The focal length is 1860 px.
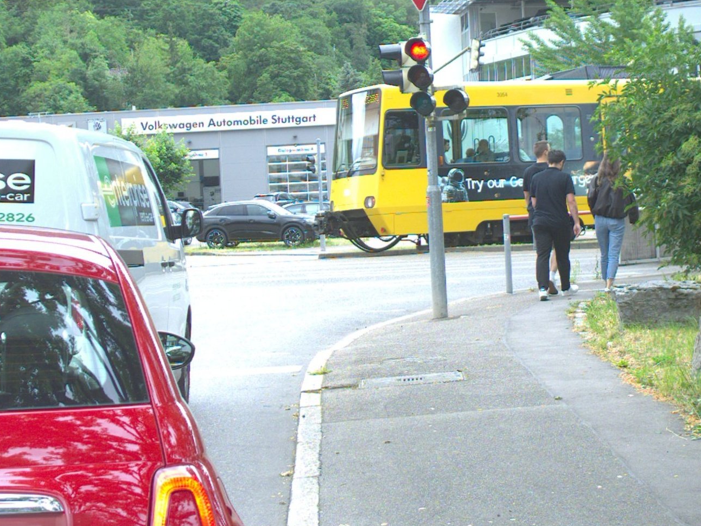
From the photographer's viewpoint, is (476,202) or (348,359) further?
(476,202)

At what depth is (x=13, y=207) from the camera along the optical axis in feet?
29.7

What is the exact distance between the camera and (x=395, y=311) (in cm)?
2245

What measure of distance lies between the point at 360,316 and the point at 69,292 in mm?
17127

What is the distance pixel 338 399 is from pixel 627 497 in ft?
15.5

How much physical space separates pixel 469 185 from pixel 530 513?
28.7 metres

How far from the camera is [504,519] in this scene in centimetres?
846

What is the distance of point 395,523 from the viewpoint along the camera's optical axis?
8.41 meters

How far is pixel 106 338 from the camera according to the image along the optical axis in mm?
4509

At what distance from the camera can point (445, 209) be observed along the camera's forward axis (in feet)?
121

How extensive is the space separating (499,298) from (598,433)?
12.8 m

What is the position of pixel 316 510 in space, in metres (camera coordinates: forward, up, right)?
(8.90, -1.18, -0.16)

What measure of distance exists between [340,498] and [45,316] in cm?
428

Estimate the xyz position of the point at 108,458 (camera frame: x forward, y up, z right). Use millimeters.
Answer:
(4278, -448, -559)

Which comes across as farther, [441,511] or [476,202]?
[476,202]

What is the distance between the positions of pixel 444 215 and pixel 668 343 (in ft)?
72.6

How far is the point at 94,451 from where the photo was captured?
428cm

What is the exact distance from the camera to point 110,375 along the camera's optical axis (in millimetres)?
4600

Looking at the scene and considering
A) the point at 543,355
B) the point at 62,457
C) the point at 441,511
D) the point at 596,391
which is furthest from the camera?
the point at 543,355

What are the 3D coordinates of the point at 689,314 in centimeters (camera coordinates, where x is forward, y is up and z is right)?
(1560, -42, 283)

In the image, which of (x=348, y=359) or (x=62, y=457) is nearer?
(x=62, y=457)

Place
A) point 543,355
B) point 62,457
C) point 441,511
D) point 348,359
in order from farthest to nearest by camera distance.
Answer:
point 348,359
point 543,355
point 441,511
point 62,457

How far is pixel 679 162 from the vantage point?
60.4 feet
